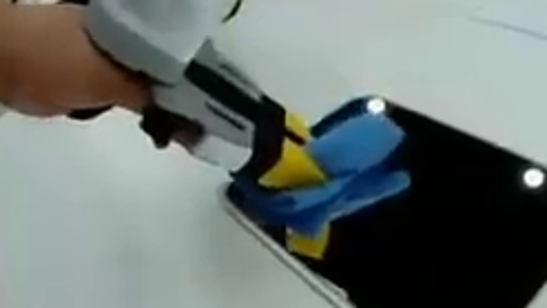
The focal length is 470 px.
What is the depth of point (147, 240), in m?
0.327
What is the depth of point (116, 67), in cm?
22.7
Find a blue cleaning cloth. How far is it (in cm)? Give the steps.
Pixel: (357, 147)
Endpoints: (257, 217), (402, 140)
Span in pixels = √((402 - 257)² + (217 - 140)²) = 164 px
Actual span ≈ 11.0 cm
Distance from the camera = focal length × actual span / span in pixels = 470 × 11.0 / 164 = 31.5 cm
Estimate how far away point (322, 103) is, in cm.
42.2
